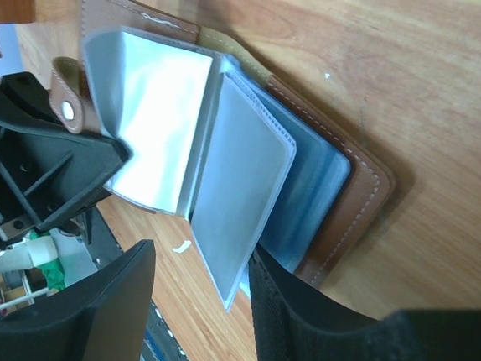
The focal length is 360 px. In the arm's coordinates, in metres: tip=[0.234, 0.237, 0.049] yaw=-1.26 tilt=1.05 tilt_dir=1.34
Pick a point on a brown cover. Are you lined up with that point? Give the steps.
Brown cover: at (365, 193)
Spot straight below the gripper: (224, 238)
Offset right in the picture ≈ 0.052 m
Offset up in the picture ≈ 0.036 m
Picture right, in the arm's axes = (cos(yaw), sin(yaw)) = (cos(-1.26), sin(-1.26)) = (0.306, -0.952)
Picture up, in the arm's axes = (-sin(yaw), cos(yaw)) = (0.952, 0.306)
Move = offset right * picture right + offset up * picture up = 0.052 * (0.306, -0.952) + 0.036 * (0.952, 0.306) = (0.050, -0.038) m
New position = tip + move = (0.234, 0.237) + (0.050, -0.038) = (0.284, 0.199) m
Length of the move = sqrt(0.050^2 + (-0.038)^2) = 0.063 m
Lined up (within 0.02 m)? 0.063 >= 0.02, so no
